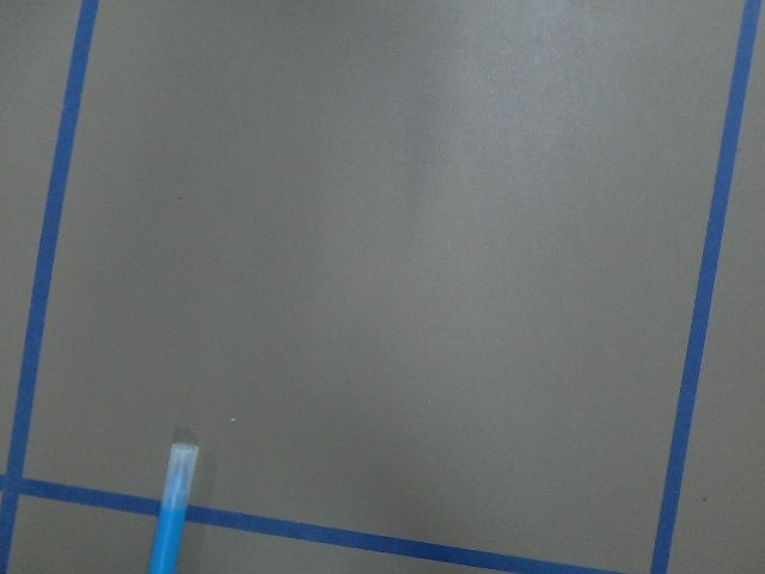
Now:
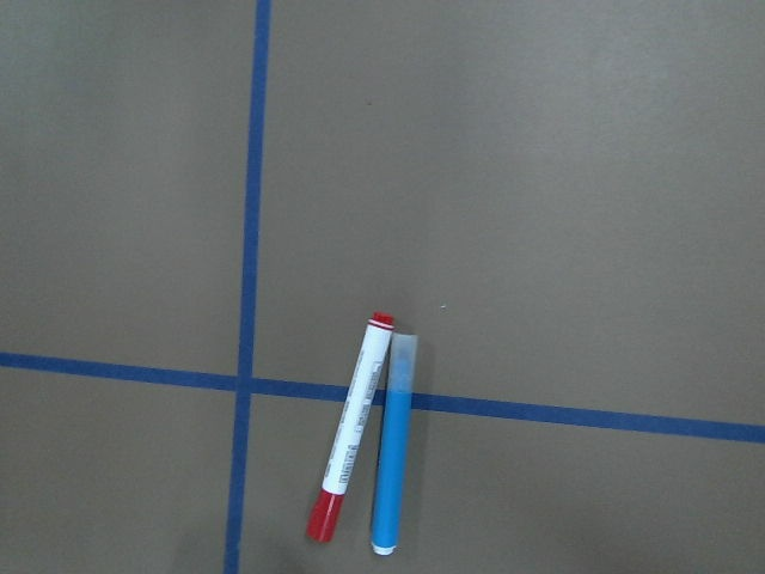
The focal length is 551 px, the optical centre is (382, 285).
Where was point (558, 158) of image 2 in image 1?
[359, 283]
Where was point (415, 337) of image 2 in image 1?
[196, 452]
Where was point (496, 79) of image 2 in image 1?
[307, 196]
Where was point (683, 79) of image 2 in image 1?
[481, 222]
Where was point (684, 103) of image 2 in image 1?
[480, 245]
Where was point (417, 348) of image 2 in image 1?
[197, 463]
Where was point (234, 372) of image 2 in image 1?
[3, 471]
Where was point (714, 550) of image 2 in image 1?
out of view
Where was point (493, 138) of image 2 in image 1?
[297, 255]
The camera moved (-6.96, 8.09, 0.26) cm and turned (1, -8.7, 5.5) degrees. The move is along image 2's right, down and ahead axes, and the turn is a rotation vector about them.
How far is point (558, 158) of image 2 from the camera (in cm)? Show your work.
Match in image 1: (359, 283)
Lens distortion: small
Corrected for the turn = (359, 283) rotated by (-1, 8.7, -5.5) degrees = (443, 291)
Shift in y = 291 − 158 = 133 px
Pixels from centre = 291 − 285 = 6 px
Depth = (focal length × move down − pixels from centre × move ahead) ÷ shift = (551 × 8.09 − 6 × 0.26) ÷ 133 = (4457.59 − 1.56) ÷ 133 = 4456.03 ÷ 133 = 33.5 cm
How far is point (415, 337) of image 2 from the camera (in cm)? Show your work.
Match in image 1: (196, 452)
Lens distortion: small
Corrected for the turn = (196, 452) rotated by (-1, 8.7, -5.5) degrees = (301, 469)
Shift in y = 469 − 337 = 132 px
Pixels from centre = 469 − 285 = 184 px
Depth = (focal length × move down − pixels from centre × move ahead) ÷ shift = (551 × 8.09 − 184 × 0.26) ÷ 132 = (4457.59 − 47.84) ÷ 132 = 4409.75 ÷ 132 = 33.4 cm
